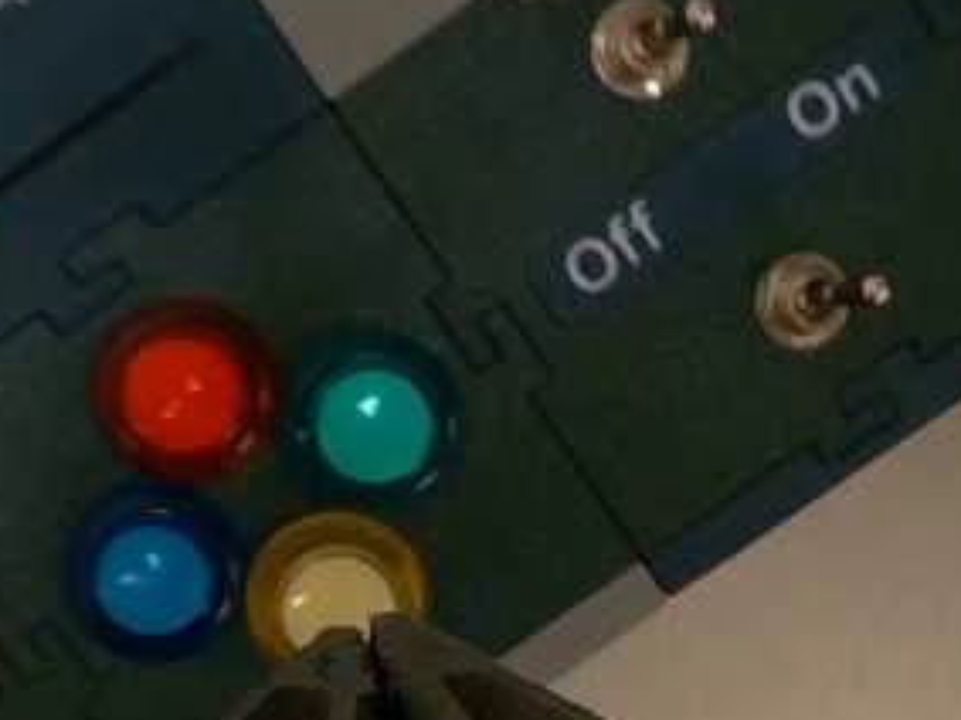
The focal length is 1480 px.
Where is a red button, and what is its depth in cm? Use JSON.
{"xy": [188, 375], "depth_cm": 25.3}
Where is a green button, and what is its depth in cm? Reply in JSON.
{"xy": [368, 409], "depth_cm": 25.4}
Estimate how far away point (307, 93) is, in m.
0.255
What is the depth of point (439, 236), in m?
0.258
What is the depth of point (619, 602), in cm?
26.9
